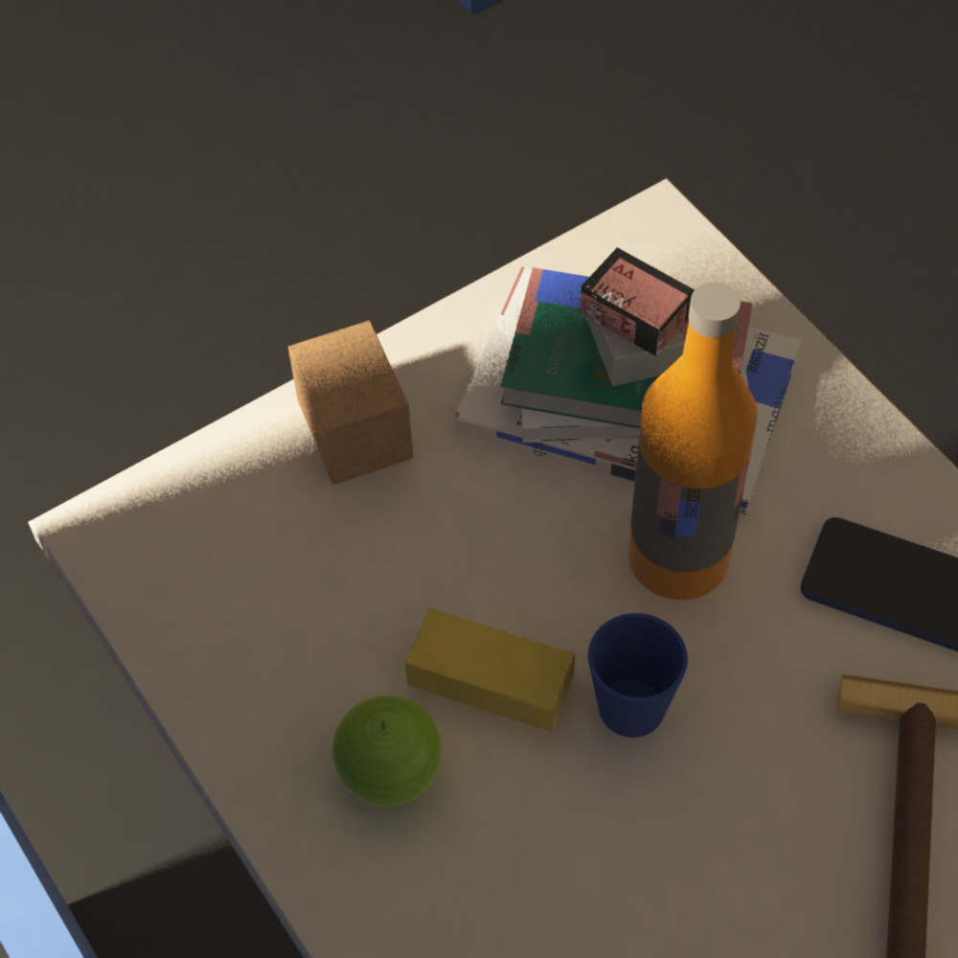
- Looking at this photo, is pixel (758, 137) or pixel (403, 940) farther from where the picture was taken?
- My answer is pixel (758, 137).
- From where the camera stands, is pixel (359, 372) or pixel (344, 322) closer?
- Pretty sure it's pixel (359, 372).
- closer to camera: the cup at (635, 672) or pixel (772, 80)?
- Looks like the cup at (635, 672).
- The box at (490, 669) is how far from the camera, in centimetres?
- It's roughly 127 centimetres from the lens.
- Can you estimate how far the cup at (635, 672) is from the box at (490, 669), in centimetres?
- That's roughly 11 centimetres.
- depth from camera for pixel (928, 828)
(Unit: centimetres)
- 121 centimetres or so.
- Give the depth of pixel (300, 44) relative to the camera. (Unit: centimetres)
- The depth is 262 centimetres.
